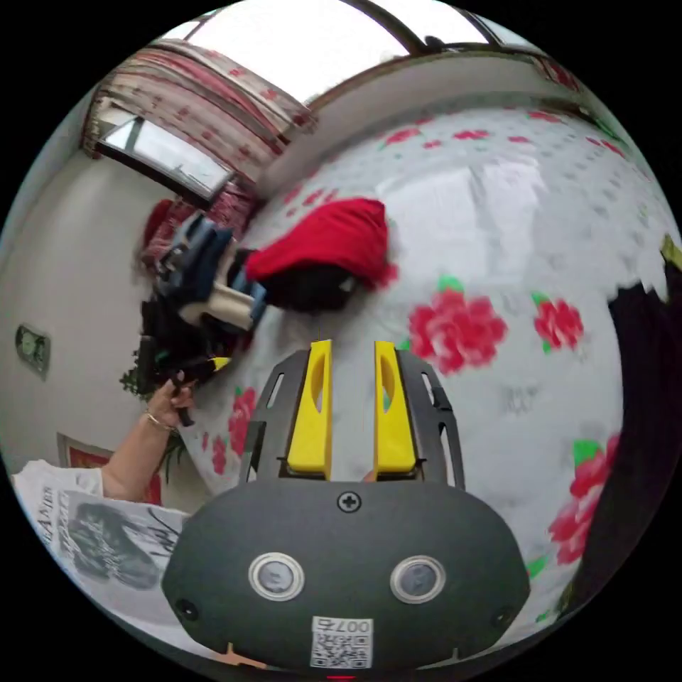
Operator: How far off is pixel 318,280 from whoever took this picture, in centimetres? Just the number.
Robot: 35.2
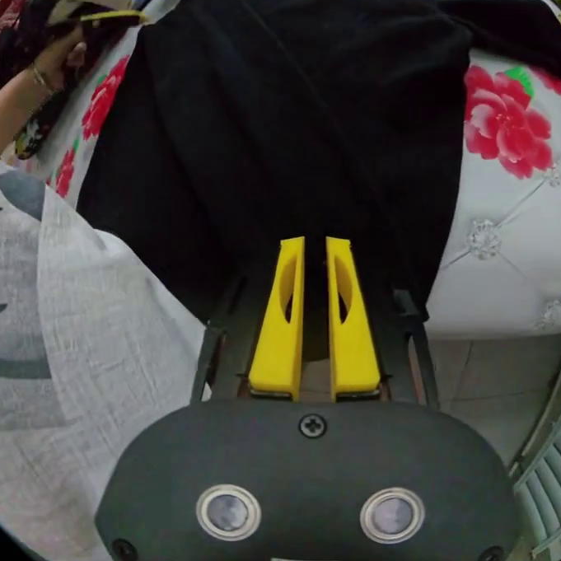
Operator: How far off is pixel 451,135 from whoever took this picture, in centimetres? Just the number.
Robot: 15.6
